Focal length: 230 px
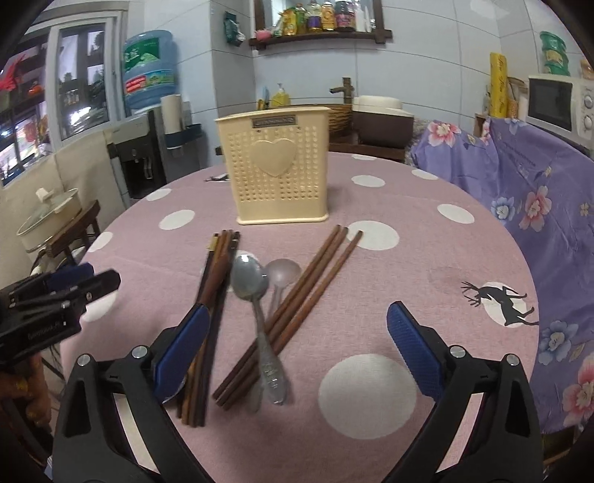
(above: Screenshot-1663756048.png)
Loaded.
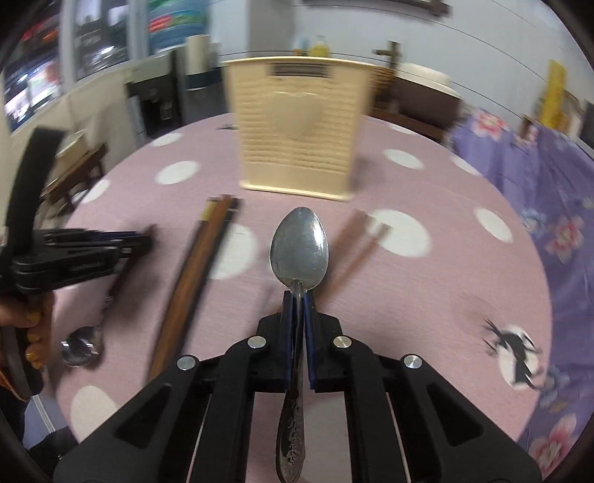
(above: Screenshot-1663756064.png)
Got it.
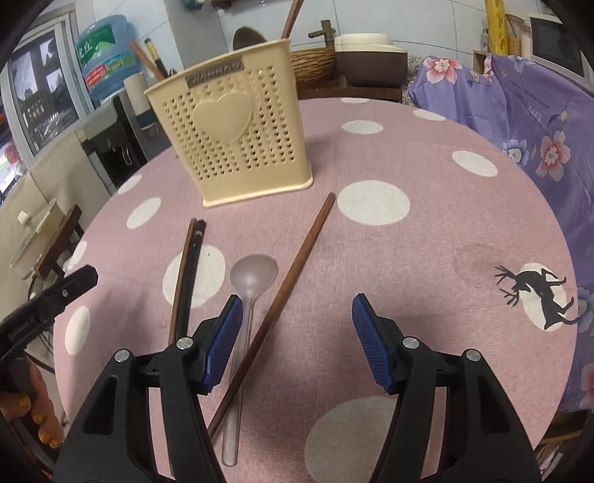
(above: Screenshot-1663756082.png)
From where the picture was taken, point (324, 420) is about 0.098 meters away.
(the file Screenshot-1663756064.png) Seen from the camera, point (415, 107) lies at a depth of 0.556 meters.
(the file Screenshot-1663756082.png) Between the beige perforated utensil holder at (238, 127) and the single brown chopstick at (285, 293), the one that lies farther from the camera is the beige perforated utensil holder.
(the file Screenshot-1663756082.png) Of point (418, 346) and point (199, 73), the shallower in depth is point (418, 346).
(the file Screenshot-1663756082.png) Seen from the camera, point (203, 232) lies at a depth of 0.225 meters.
